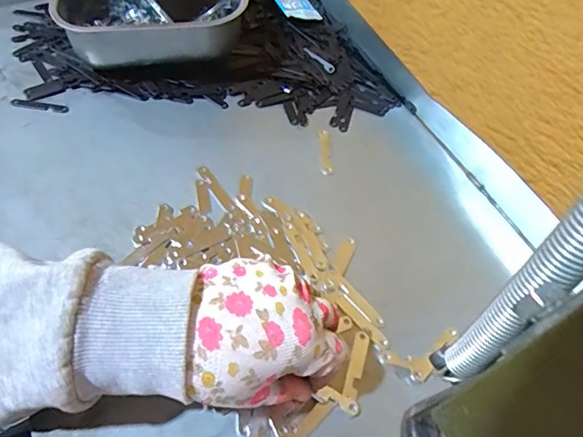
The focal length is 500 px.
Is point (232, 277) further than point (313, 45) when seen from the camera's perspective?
No

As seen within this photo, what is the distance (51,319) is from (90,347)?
0.077ft

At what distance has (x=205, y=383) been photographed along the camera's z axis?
252mm

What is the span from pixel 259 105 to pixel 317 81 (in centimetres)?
6.7

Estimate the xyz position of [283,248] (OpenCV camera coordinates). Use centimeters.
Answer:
(-0.6, 2.3, 39.5)

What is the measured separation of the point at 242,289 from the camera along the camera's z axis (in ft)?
0.90

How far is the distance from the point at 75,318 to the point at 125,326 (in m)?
0.02

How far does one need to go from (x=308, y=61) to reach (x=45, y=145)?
268 millimetres

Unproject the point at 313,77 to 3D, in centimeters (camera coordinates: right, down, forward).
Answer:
(2.2, -14.2, 50.7)

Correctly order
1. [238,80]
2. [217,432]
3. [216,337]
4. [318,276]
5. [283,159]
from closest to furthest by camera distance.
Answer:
[216,337] < [217,432] < [318,276] < [283,159] < [238,80]

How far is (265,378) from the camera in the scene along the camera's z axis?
261mm

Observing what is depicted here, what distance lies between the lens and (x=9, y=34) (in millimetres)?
496

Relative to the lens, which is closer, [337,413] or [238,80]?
[337,413]

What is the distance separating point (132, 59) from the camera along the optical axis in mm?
457

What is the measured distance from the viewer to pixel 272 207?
1.364 ft

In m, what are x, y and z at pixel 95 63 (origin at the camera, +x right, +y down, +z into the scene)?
(-0.184, -0.146, 0.457)

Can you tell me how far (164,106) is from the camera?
0.47 m

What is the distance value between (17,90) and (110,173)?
148 mm

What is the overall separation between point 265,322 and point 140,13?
0.41 m

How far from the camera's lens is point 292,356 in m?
0.26

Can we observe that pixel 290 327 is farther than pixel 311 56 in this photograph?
No

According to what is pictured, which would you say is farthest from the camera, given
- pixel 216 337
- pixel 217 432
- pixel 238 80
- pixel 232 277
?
pixel 238 80

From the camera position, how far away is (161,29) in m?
0.43
